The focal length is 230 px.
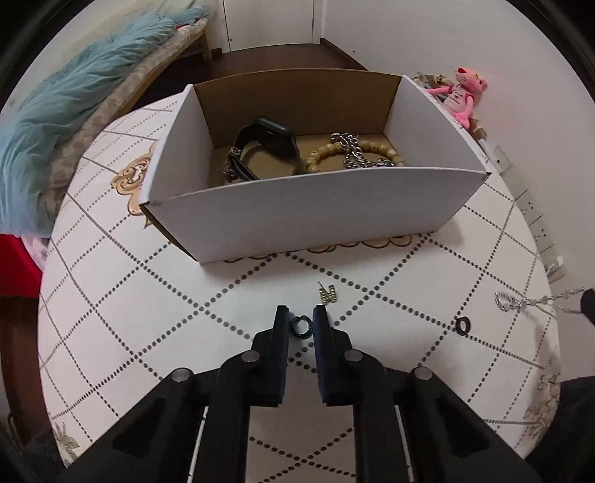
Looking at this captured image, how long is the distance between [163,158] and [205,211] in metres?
0.040

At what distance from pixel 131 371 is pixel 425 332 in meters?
0.200

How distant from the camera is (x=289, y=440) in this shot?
9.8 centimetres

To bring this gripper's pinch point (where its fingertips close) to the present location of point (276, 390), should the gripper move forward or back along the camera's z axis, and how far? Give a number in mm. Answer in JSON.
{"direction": "back", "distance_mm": 65}

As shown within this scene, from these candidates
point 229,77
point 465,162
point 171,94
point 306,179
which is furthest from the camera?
point 171,94

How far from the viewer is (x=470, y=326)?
0.124 metres

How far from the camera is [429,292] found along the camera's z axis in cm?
13.6

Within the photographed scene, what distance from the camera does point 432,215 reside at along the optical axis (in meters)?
0.129

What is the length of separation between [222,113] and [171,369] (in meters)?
0.192

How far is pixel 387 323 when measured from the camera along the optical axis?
12.8 centimetres

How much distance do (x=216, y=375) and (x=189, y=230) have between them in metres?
0.068

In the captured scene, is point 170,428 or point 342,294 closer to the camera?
point 170,428

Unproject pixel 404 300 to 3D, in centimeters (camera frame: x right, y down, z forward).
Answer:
(6.7, 3.1, 13.4)

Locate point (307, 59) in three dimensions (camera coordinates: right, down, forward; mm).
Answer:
(63, -1487, 1289)

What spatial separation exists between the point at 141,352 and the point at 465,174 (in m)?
0.221

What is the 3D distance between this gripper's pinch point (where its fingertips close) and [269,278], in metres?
0.028

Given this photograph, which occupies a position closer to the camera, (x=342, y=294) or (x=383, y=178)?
(x=383, y=178)

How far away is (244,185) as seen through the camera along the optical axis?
0.080 m

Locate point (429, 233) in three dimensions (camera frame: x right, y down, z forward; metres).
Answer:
(0.100, -0.015, 0.154)

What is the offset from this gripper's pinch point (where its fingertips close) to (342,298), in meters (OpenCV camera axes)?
(0.027, -0.007, 0.004)

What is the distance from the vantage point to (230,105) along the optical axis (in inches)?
5.89

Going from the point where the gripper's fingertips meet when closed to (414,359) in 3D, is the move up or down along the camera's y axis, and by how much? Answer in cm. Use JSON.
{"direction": "down", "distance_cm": 3.2}

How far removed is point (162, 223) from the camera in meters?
0.092

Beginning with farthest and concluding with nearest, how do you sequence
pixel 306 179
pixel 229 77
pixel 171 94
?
pixel 171 94, pixel 229 77, pixel 306 179

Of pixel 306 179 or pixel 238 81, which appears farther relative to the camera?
pixel 238 81

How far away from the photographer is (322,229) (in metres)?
0.125

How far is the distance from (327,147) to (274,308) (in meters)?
0.134
